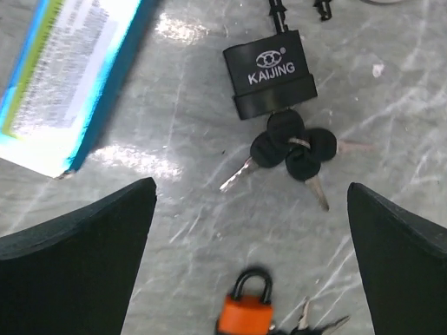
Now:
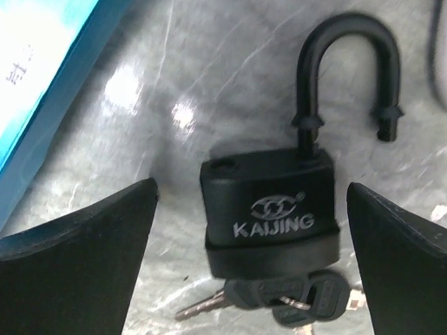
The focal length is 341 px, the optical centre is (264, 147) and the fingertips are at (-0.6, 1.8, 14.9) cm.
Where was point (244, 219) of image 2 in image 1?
[253, 70]
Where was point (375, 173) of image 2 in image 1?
[328, 47]
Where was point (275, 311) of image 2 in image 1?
[289, 164]
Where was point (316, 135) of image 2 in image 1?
[284, 17]
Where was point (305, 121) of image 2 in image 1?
[275, 11]
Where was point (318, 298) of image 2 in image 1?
[314, 145]
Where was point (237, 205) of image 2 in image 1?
[247, 60]
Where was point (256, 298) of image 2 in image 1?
[272, 144]
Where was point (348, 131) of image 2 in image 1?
[304, 21]
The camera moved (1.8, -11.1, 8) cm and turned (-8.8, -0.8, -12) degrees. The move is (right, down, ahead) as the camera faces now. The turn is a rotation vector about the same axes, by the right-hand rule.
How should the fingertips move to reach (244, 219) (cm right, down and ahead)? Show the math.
Same point in image 1: (253, 70)
Lens distortion: small
Without the rotation = (253, 70) rotated by (8.8, 0.8, 12) degrees = (280, 13)
Disparity in y = 13 - 219 = -206 px
Pixels from centre = 13 - 147 = -134 px
Depth = (focal length * move down - pixels from centre * move ahead) / disparity = (341 * (-11.1) - (-134) * 8) / (-206) = (-3785.1 - (-1072)) / (-206) = -2713.1 / (-206) = 13.2 cm
Right of the camera = (x - centre x) * depth / focal length = (244 - 264) * 13.2 / 341 = -0.8 cm
Down from the camera = (y - centre y) * depth / focal length = (219 - 147) * 13.2 / 341 = 2.8 cm
Offset = (right, down, depth) - fingertips = (-0.8, 2.8, 13.2) - (-0.6, 1.8, 14.9) = (-0.2, 1.0, -1.7) cm
Between the fingers? yes
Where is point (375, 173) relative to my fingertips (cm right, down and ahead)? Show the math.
Same point in image 1: (328, 47)
Lens distortion: small
Without the rotation = (328, 47) rotated by (8.8, 0.8, 12) degrees = (363, 4)
Disparity in y = 4 - 173 = -169 px
Pixels from centre = 4 - 147 = -143 px
Depth = (focal length * move down - pixels from centre * move ahead) / disparity = (341 * (-11.1) - (-143) * 8) / (-169) = (-3785.1 - (-1144)) / (-169) = -2641.1 / (-169) = 15.6 cm
Right of the camera = (x - centre x) * depth / focal length = (375 - 264) * 15.6 / 341 = 5.1 cm
Down from the camera = (y - centre y) * depth / focal length = (173 - 147) * 15.6 / 341 = 1.2 cm
Offset = (right, down, depth) - fingertips = (5.1, 1.2, 15.6) - (-0.6, 1.8, 14.9) = (5.7, -0.6, 0.7) cm
Between the fingers? no
